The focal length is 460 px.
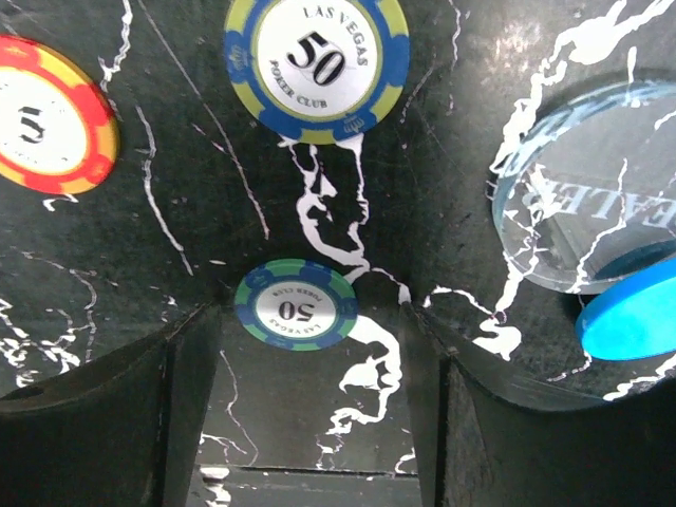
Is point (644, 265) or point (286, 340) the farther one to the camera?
point (286, 340)

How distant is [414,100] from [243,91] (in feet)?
0.13

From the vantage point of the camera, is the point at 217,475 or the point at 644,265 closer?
the point at 644,265

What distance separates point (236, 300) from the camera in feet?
0.49

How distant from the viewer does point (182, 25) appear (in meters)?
0.10

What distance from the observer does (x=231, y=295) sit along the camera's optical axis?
14.9 cm

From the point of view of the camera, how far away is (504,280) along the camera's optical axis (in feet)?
0.46

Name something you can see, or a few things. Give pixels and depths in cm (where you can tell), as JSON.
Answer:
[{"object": "blue disc", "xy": [674, 302], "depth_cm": 12.6}, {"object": "clear dealer button", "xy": [622, 180]}]

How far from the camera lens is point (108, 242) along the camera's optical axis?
0.449 feet

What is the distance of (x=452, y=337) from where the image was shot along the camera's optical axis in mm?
109

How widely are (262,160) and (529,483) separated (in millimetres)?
91

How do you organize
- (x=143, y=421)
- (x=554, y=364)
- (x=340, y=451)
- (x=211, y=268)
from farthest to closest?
1. (x=340, y=451)
2. (x=554, y=364)
3. (x=211, y=268)
4. (x=143, y=421)

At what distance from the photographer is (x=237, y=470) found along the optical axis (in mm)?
233

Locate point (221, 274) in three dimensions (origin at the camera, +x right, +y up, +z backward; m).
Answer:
(-0.037, -0.006, -0.143)

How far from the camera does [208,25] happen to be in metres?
0.10

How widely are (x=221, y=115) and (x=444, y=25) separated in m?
0.05

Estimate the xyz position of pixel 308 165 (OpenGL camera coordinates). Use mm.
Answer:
(-8, 23, -118)
